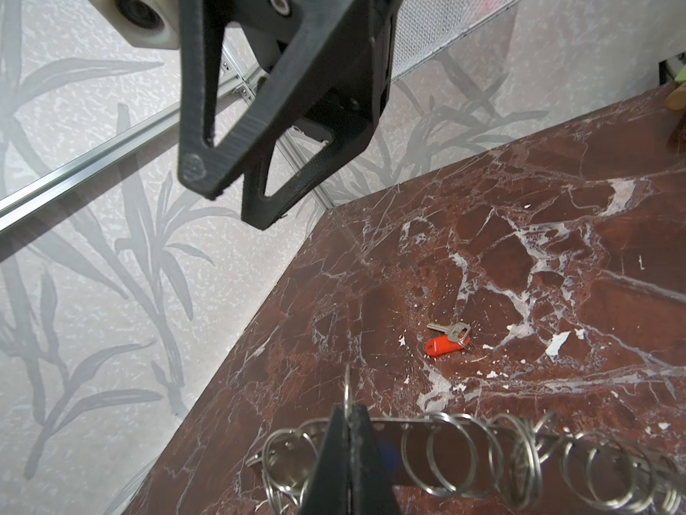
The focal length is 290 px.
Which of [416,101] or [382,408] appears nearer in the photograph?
[382,408]

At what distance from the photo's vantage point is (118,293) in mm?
521

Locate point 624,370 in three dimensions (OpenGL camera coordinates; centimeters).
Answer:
(21.2, -7.9, -21.2)

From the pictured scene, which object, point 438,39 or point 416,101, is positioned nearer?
point 438,39

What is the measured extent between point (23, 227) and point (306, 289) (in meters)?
0.444

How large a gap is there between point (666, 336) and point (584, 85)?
1.505ft

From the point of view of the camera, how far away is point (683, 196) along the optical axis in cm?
27.4

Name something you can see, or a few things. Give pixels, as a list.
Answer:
- keyring (448, 450)

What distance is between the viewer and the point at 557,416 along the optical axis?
0.713ft

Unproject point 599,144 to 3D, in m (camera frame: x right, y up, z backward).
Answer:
(0.353, 0.145, -0.387)

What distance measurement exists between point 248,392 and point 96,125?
51.9 cm

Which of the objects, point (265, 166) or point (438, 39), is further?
point (438, 39)

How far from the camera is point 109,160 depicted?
50.5 centimetres

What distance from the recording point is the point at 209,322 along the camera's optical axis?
2.039 feet

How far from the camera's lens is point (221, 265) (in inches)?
25.98

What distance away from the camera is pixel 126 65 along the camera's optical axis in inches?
22.70

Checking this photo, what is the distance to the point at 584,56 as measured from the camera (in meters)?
0.458

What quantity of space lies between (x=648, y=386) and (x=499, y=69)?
0.521 metres
